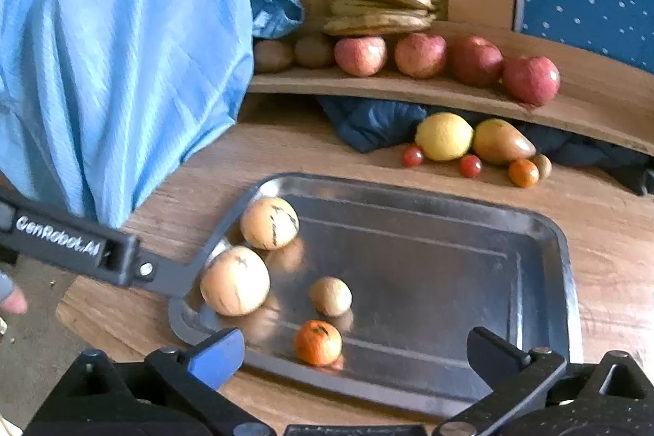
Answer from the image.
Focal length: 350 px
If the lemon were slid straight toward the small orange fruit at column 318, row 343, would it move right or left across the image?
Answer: left
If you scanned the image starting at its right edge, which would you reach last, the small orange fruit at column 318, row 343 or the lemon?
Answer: the small orange fruit
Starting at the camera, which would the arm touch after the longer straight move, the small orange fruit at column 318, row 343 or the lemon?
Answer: the lemon
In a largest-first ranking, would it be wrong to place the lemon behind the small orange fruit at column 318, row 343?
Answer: yes
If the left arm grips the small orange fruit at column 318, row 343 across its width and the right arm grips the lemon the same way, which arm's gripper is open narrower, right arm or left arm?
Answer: left arm
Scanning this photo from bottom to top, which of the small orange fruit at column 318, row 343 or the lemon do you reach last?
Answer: the lemon
